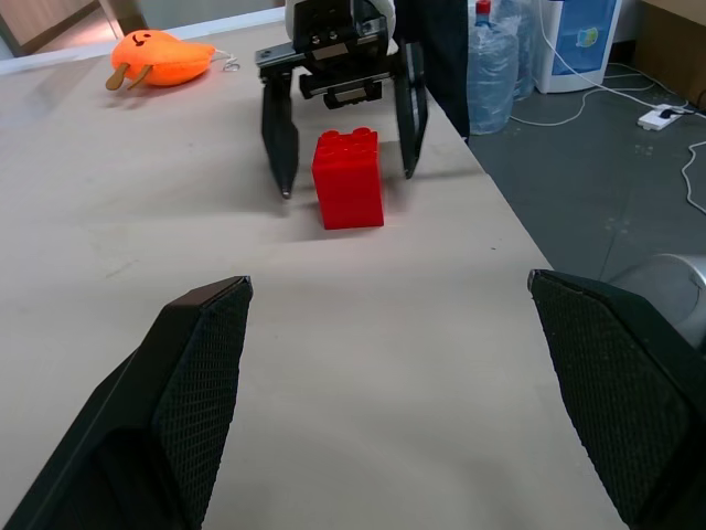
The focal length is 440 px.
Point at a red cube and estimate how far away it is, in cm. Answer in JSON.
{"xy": [348, 183], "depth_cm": 21.4}
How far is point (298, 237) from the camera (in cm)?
23.0
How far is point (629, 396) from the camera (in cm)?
6.7
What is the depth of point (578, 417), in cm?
8.0
